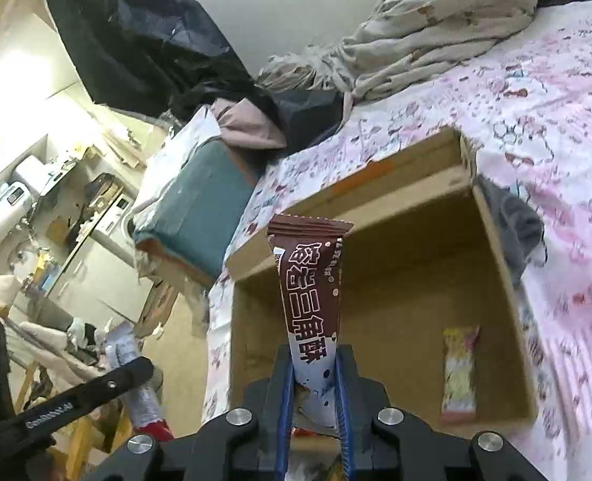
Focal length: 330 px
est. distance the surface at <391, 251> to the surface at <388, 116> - 59.6 centimetres
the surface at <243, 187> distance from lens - 97.9 centimetres
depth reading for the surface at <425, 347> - 29.2 centimetres
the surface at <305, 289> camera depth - 10.5 centimetres
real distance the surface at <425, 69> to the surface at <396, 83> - 9.7 centimetres
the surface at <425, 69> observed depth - 76.2 centimetres
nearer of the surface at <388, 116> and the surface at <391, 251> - the surface at <391, 251>
